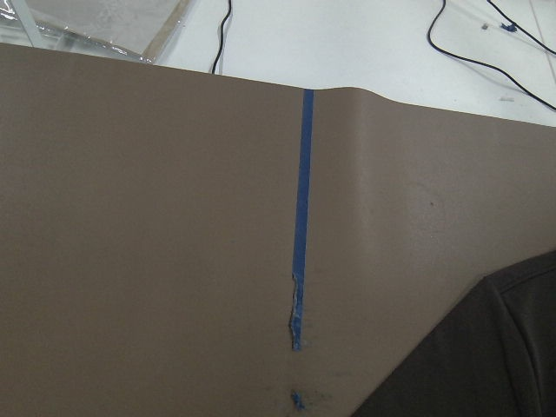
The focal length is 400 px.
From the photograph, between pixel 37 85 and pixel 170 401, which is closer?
pixel 170 401

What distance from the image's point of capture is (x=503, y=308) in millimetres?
336

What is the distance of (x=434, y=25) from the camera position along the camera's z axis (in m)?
0.65

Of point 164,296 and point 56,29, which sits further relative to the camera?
point 56,29

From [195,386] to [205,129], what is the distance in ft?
0.73

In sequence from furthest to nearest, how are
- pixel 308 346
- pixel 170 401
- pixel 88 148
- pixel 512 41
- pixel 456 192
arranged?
pixel 512 41 > pixel 456 192 > pixel 88 148 > pixel 308 346 > pixel 170 401

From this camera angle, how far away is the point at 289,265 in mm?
331

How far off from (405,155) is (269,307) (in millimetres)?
202

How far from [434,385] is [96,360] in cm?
24.7

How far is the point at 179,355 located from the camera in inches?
11.44

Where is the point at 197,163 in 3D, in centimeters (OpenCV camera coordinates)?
(-7.2, -4.2, 36.2)

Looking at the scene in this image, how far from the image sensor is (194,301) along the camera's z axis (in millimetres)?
309

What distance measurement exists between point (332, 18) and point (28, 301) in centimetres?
56.0

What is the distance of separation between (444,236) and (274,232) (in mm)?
153

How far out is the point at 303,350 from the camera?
303mm

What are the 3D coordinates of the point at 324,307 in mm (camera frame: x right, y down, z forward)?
(36, 76, 320)

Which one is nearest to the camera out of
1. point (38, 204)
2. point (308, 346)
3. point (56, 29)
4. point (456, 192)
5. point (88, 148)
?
point (308, 346)

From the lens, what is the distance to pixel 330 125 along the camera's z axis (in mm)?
400

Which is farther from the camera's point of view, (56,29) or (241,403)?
(56,29)

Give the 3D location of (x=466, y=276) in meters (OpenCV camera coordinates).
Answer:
(0.162, 0.057, 0.348)

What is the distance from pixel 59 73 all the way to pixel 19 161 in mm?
101

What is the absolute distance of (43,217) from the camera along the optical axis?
0.32 m

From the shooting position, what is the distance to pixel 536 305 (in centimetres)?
34.4
